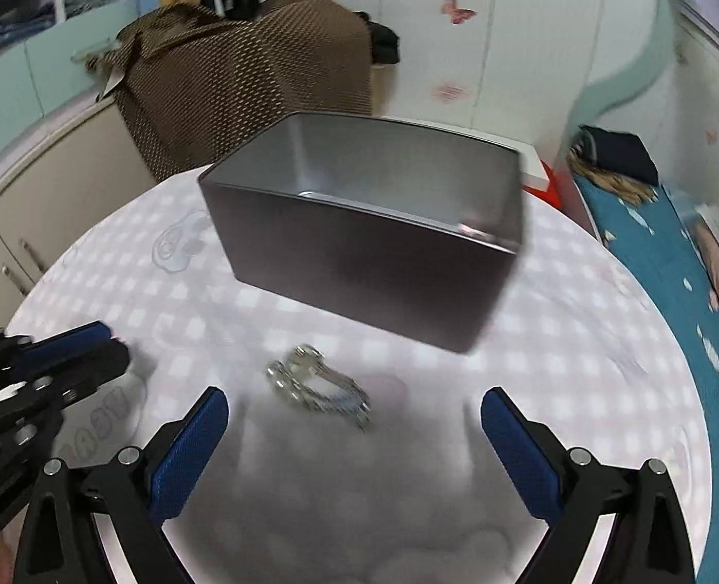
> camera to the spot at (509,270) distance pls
approximately 10.0 cm
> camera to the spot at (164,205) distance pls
approximately 23.4 cm
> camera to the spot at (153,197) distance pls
approximately 24.5 cm
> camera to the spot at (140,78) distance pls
approximately 47.8 cm
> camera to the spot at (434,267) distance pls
approximately 11.2 cm
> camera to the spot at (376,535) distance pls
approximately 9.5 cm
